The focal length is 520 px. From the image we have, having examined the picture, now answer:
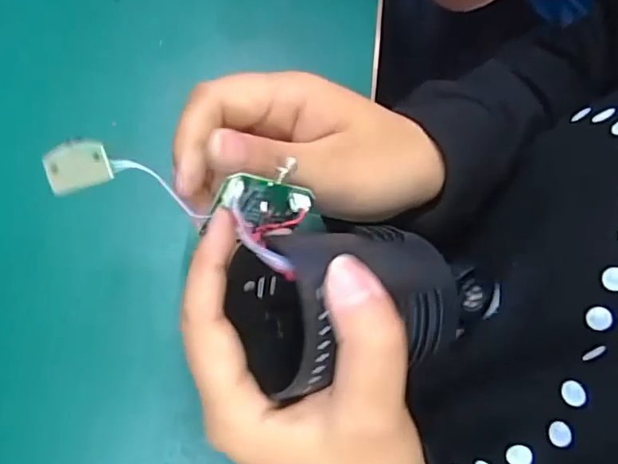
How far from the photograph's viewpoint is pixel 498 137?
266 mm

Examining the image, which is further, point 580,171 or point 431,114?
point 431,114

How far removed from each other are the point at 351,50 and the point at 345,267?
0.315 meters

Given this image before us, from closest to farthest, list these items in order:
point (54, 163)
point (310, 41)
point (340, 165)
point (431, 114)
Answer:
1. point (54, 163)
2. point (340, 165)
3. point (431, 114)
4. point (310, 41)

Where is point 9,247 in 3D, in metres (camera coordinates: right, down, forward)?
(-0.261, 0.013, 0.424)

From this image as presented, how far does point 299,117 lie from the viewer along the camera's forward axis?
20.9 cm

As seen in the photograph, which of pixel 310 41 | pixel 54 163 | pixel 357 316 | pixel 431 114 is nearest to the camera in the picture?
pixel 357 316

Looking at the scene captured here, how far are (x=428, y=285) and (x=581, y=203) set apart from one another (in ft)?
0.256

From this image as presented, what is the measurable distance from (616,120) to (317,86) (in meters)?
0.121

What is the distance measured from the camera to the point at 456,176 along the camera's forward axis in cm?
25.5

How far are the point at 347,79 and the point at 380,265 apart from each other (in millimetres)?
288

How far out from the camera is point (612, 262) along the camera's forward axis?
21.3 cm

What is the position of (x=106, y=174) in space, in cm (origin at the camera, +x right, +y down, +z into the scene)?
(-7.4, -2.1, 18.3)

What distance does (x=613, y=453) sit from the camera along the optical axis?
18.3cm

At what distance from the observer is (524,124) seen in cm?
27.4

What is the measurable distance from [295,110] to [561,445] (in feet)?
0.508

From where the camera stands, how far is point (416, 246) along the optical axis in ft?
0.663

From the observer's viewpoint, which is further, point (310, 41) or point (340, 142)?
point (310, 41)

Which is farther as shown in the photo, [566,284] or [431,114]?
[431,114]

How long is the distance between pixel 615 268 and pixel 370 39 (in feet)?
0.904

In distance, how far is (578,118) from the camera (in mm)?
260

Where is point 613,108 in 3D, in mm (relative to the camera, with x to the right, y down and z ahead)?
(125, -51, 241)

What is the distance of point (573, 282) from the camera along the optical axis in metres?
0.222
